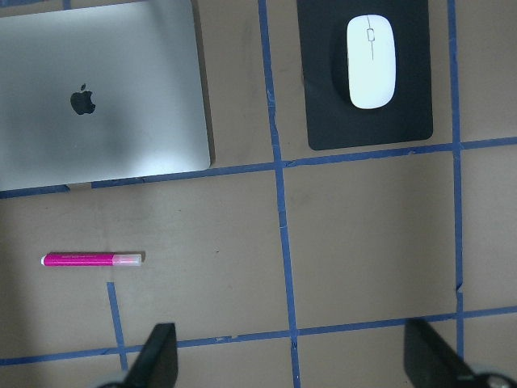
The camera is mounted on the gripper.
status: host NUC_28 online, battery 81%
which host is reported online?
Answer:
The host online is NUC_28.
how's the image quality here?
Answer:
Fairly clear, with even lighting.
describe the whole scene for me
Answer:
A closed silver laptop sits at the upper left of a tan surface marked with a grid of blue lines, with a white mouse on a black pad at the upper right. A pink pen or marker lies on the left below the laptop. Dark gripper tips show at the bottom edge.
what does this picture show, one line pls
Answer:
A top-down view of a tan surface with blue grid lines, holding a closed silver laptop, a white mouse on a black pad and a pink pen-like item.
How far does the TCP still need to travel forward to reach the level of the pen at (93, 260), in inches? A rough figure will do. Write numbers in words.
Answer:
Thirteen inches.
